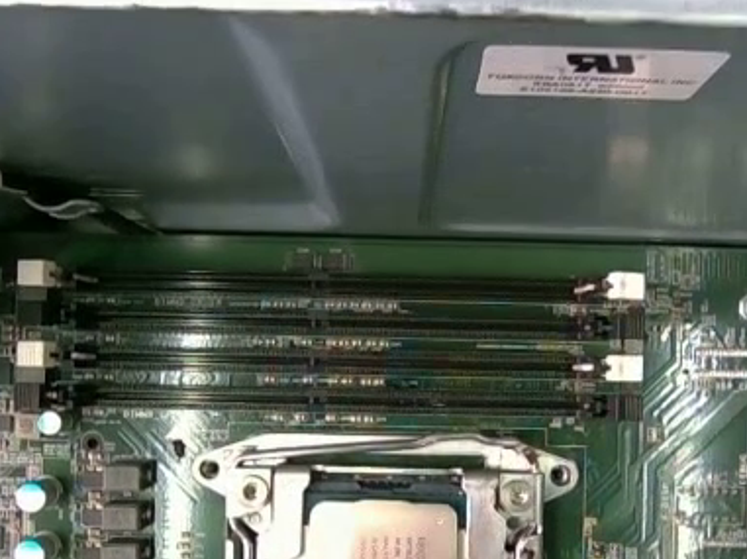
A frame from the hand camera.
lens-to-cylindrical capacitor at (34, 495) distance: 199 mm
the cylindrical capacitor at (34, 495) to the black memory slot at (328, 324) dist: 88 mm
